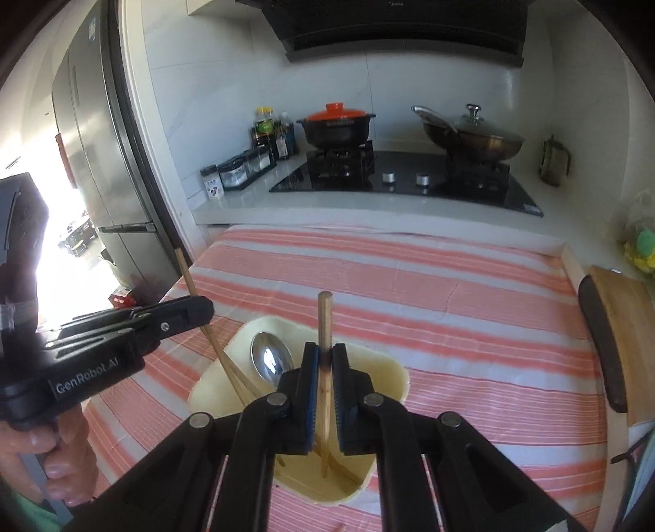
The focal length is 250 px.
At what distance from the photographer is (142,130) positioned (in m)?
0.46

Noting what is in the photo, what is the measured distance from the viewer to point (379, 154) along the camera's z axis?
32.51 inches

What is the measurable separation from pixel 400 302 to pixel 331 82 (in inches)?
36.65

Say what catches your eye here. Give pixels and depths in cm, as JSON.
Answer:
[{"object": "steel spoon", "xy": [272, 362], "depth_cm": 23.3}]

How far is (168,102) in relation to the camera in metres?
0.49

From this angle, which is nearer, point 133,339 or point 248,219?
point 133,339

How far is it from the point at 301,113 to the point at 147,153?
2.204ft

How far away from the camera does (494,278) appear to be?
38.5 centimetres

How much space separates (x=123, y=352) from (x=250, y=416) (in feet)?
0.21

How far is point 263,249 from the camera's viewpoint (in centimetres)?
55.4

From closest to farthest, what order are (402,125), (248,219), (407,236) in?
1. (407,236)
2. (248,219)
3. (402,125)

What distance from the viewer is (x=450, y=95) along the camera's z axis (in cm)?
65.7

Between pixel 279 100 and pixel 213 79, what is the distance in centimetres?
35.0

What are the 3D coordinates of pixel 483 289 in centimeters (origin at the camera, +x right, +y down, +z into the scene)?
(27.7, 1.2, 37.2)

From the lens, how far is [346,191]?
60.2cm

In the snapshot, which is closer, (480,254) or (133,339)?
(133,339)

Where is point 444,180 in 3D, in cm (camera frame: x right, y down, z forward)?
(33.3, -28.1, 59.2)

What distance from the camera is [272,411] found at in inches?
2.89
